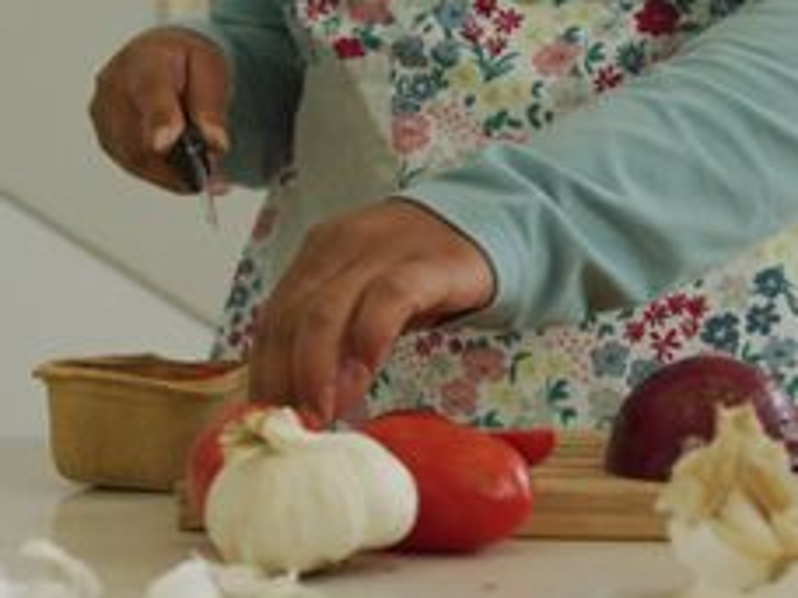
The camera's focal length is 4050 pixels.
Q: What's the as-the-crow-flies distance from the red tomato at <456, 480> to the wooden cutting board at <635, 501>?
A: Roughly 0.08 m.
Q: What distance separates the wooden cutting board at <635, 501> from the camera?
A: It's 1.25 m away.
